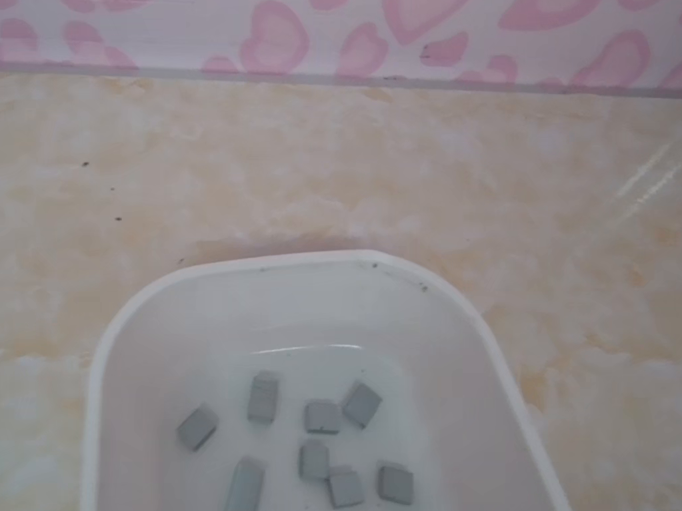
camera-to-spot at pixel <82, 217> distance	26.3 cm
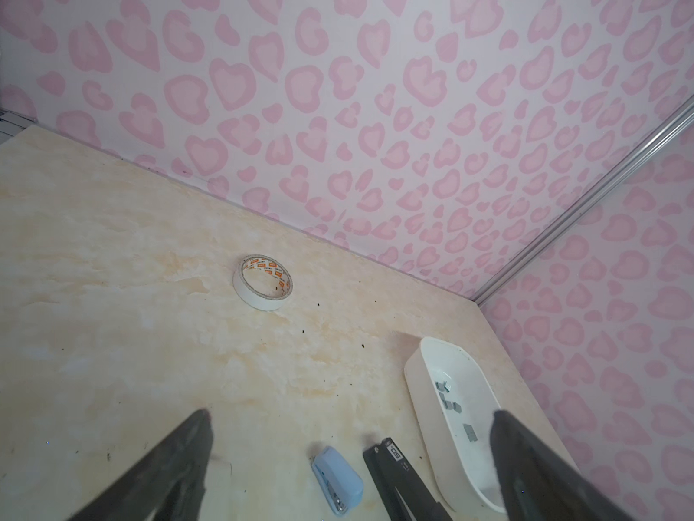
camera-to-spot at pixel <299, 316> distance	48.2 cm
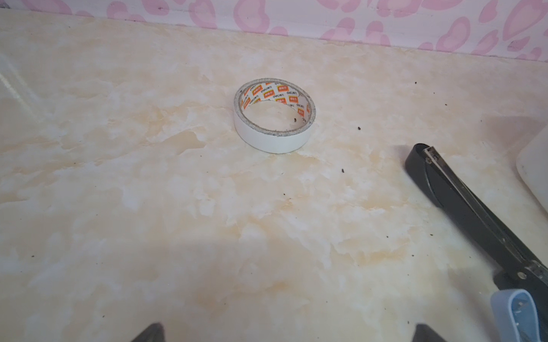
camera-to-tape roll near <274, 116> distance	31.5 cm
